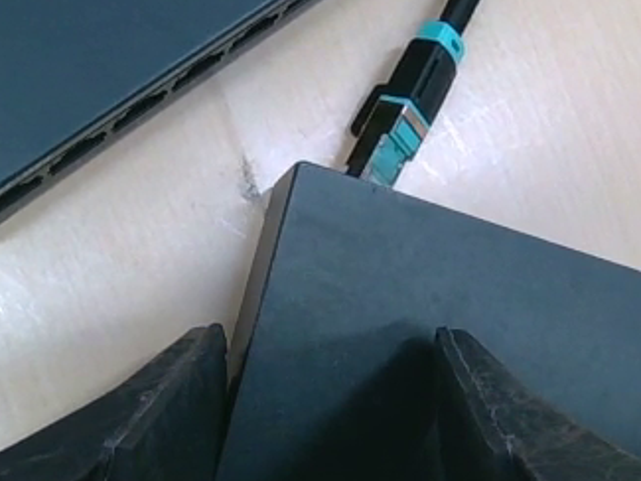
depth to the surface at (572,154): 19.0 centimetres
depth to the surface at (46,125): 13.5 centimetres
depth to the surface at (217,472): 13.6 centimetres
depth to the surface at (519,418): 9.5 centimetres
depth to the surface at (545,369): 15.0 centimetres
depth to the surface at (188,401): 11.8 centimetres
